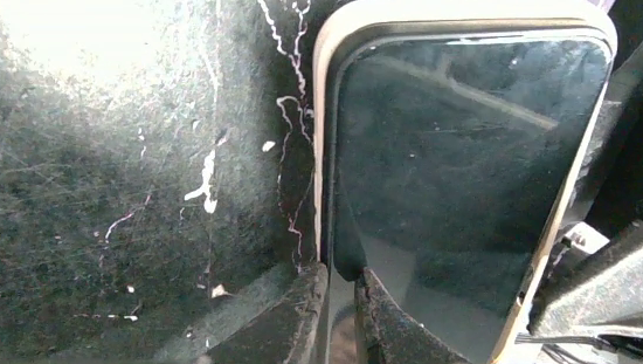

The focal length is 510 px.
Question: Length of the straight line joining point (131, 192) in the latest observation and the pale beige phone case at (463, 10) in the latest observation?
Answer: 85 mm.

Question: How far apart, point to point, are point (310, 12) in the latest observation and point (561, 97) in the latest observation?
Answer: 66 mm.

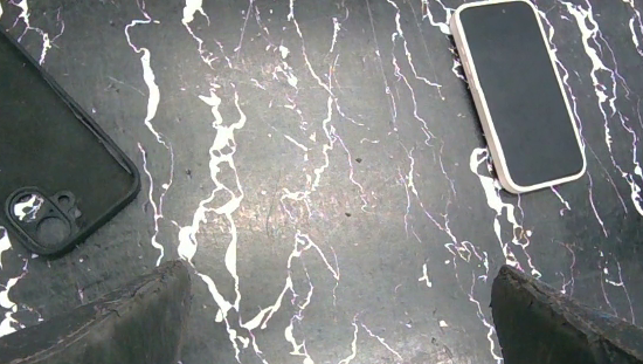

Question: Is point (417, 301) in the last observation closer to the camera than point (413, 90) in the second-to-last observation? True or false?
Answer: False.

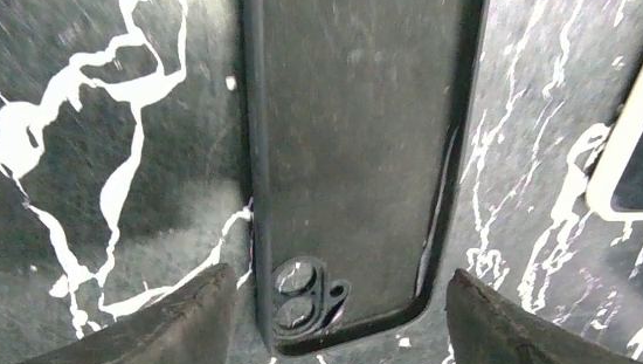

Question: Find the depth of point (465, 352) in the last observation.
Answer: 120 mm.

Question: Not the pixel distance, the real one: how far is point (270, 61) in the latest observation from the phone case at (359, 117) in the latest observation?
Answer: 37 mm.

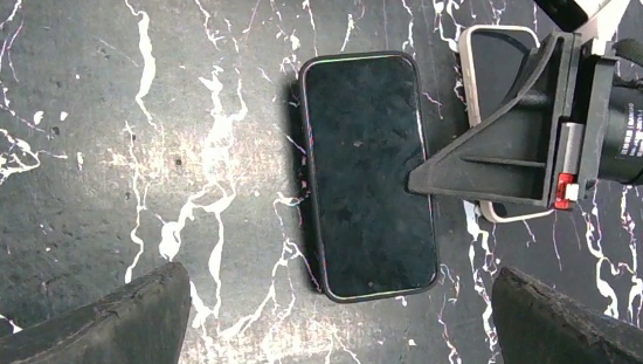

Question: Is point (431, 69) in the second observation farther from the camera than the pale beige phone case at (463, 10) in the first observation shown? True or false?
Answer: True.

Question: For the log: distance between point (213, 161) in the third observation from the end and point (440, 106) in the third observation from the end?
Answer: 170 mm.

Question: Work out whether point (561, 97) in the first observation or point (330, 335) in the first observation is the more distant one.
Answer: Point (330, 335) in the first observation.

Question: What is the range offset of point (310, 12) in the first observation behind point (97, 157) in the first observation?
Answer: 24 mm.

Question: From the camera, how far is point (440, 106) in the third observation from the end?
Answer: 378 mm.

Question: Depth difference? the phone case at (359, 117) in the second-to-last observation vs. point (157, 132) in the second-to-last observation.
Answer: 23 mm.

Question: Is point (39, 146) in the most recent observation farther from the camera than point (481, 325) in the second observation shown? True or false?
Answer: False.

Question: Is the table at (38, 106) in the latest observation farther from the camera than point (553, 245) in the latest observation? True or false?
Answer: False.

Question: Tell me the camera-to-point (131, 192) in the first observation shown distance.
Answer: 107 mm.

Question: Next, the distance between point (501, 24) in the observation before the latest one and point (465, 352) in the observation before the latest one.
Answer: 115 mm.

